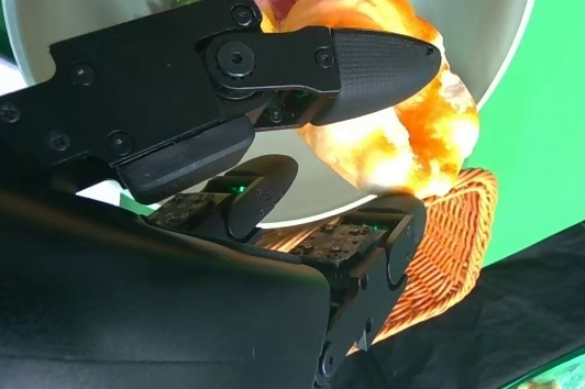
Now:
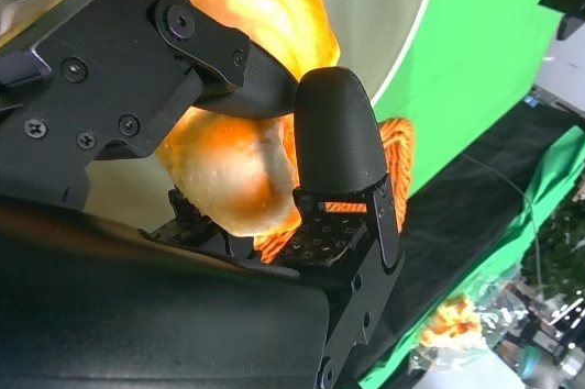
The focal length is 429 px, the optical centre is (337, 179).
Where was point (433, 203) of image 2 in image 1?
[540, 273]
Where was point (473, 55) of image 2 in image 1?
out of view
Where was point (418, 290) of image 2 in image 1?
[500, 361]
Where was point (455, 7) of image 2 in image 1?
[584, 69]
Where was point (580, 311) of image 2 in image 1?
out of view
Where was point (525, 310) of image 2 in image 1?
out of view
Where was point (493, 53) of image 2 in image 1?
out of view
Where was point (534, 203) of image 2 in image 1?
out of view
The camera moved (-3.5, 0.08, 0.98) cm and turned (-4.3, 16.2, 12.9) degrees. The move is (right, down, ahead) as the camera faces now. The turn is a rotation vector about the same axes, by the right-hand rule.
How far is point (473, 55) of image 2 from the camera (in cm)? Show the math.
Same point in image 1: out of view, so can't triangulate
Depth by eye ≈ 50.2 cm
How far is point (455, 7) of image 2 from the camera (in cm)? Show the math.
Same point in image 1: (584, 69)
Lens distortion: small
With the camera's turn undone = (584, 69) rotated by (4.3, -16.2, -12.9) degrees = (416, 11)
Disparity in x = 416 - 455 = -39 px
Pixels from centre = 416 - 337 = 79 px
Depth = (focal length * move right - pixels from centre * move ahead) / disparity = (429 * (-3.5) - 79 * 0.98) / (-39) = (-1501.5 - 77.42) / (-39) = -1578.92 / (-39) = 40.5 cm
